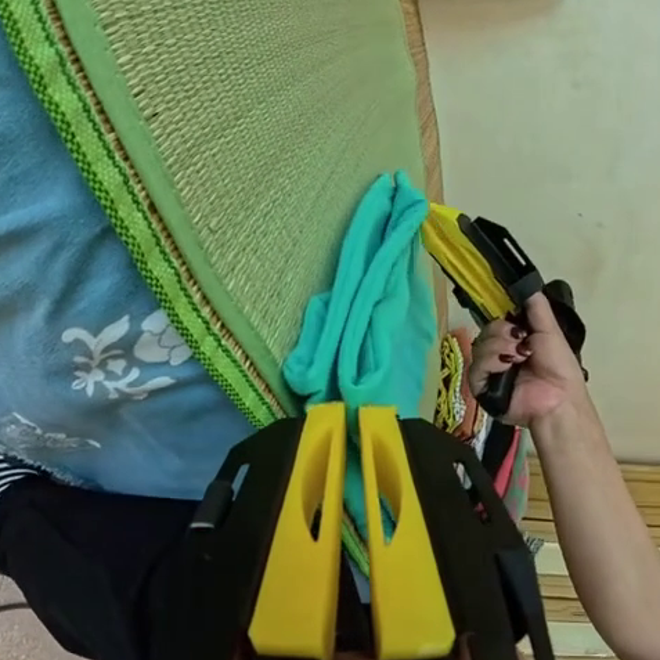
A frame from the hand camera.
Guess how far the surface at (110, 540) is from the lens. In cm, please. About 31.4 centimeters.
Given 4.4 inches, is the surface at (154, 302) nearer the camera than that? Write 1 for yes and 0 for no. 0
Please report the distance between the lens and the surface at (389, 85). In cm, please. Roughly 59.2 centimeters from the viewpoint.
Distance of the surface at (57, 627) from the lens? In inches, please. Depth: 10.9 inches.
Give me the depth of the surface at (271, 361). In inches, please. 9.5 inches or so.
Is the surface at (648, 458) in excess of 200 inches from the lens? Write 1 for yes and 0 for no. 0
